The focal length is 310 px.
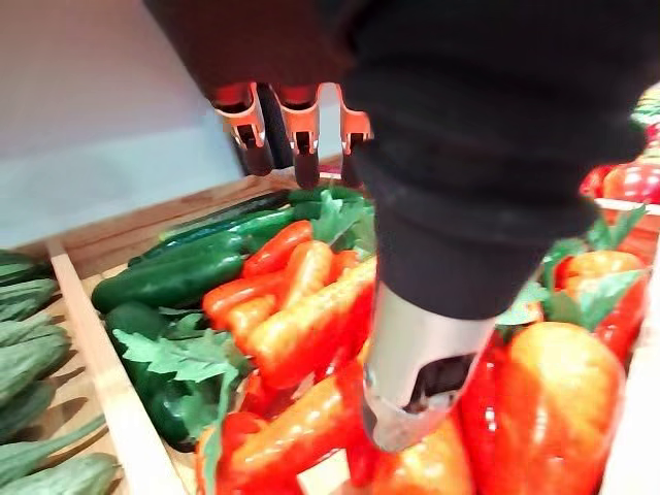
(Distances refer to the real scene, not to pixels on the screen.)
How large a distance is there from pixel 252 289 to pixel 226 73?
24.0cm

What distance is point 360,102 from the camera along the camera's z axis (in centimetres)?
5.9

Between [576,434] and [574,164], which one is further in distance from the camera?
[576,434]

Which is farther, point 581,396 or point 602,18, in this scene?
point 581,396

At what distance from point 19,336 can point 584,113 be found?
347 mm

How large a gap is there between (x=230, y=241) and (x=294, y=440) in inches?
10.03

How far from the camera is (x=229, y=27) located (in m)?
0.066

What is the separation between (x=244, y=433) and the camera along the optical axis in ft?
0.496

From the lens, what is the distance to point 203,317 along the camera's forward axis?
0.304m

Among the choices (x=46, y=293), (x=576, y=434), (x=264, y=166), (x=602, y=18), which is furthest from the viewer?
(x=46, y=293)

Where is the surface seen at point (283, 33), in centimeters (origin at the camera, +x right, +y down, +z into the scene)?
(-1.2, -4.7, 6.5)

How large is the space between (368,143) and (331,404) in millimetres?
127

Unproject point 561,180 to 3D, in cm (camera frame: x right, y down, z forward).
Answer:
(3.9, -1.3, 5.4)

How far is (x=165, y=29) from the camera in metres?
0.070

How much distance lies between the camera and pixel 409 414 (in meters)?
0.089

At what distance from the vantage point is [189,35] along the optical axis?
70 millimetres

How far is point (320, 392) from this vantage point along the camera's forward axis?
156 millimetres

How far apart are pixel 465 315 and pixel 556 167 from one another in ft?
0.116

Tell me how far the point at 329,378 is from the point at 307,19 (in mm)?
150

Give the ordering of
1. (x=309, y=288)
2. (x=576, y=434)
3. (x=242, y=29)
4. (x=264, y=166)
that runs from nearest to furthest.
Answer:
(x=242, y=29) < (x=576, y=434) < (x=264, y=166) < (x=309, y=288)

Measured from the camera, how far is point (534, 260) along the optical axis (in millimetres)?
65

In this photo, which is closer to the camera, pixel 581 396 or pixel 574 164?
pixel 574 164

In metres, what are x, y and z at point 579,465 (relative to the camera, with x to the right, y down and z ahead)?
(0.092, 0.079, 0.118)
